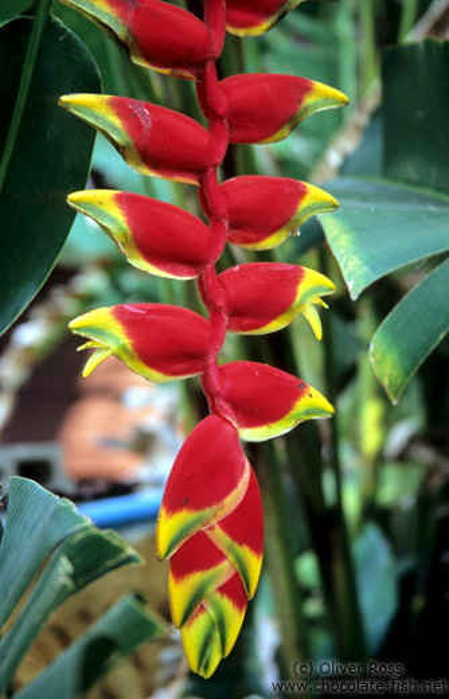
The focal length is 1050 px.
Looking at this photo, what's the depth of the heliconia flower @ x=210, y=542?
683 mm.

